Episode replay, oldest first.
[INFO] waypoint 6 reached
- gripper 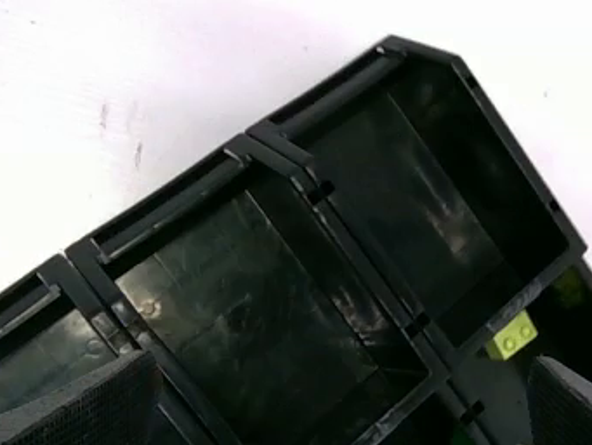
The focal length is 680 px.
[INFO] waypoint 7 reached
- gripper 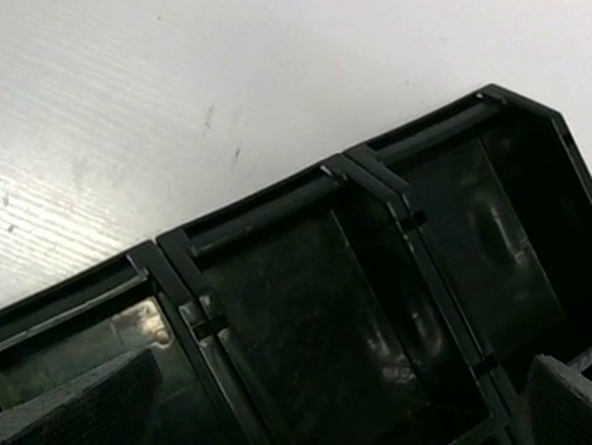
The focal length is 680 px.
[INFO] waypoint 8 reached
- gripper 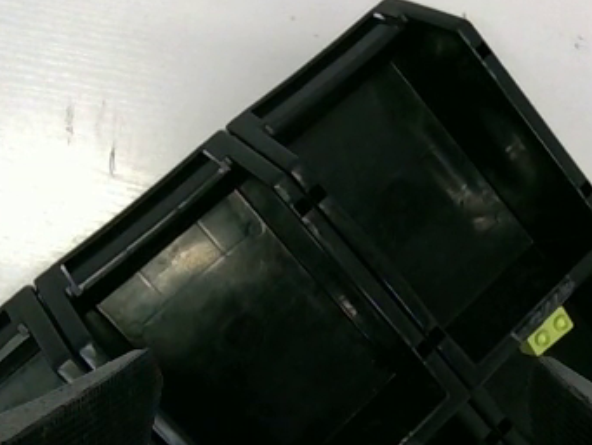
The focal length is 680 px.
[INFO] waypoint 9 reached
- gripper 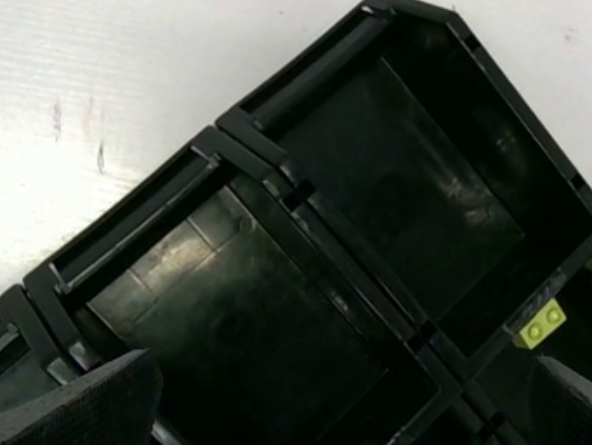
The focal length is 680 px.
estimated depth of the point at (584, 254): 340 mm
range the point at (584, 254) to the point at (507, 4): 181 mm
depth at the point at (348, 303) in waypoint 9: 354 mm
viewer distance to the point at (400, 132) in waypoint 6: 468 mm
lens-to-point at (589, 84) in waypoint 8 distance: 441 mm
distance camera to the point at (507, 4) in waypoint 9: 433 mm
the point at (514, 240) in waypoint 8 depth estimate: 416 mm
